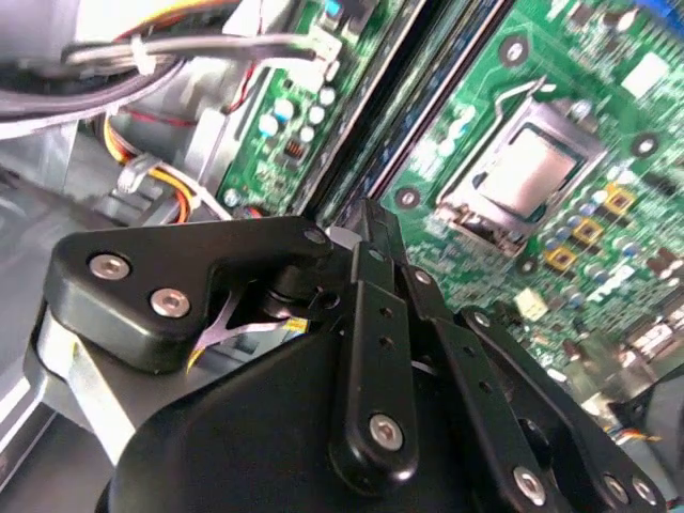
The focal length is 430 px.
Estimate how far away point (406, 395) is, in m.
0.074
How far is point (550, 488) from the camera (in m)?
0.068
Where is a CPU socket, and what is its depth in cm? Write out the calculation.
Position in the image: (540, 155)
Opposite edges: (467, 234), (569, 118)
Size in pixels = √((569 − 467)² + (234 − 118)²) = 154 px
Actual size ≈ 6.7 cm
Depth = focal length × actual size / size in pixels = 430 × 6.7 / 154 = 18.7 cm
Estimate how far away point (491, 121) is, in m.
0.182
